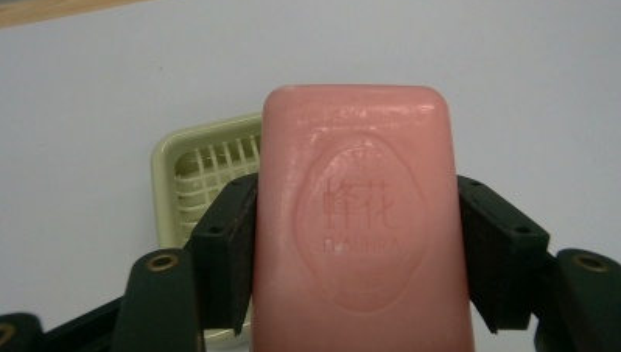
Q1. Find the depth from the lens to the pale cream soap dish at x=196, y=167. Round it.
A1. 21 cm

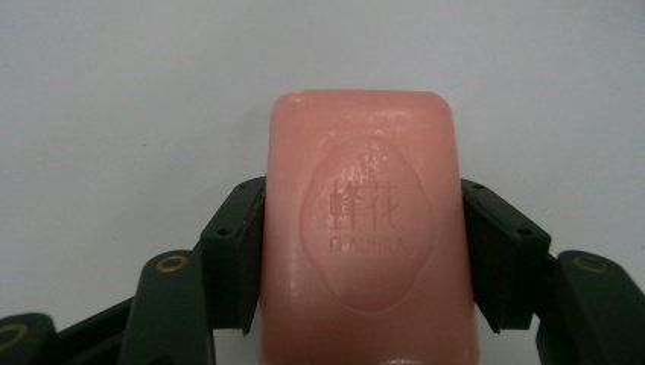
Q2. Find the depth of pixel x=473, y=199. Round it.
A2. 8 cm

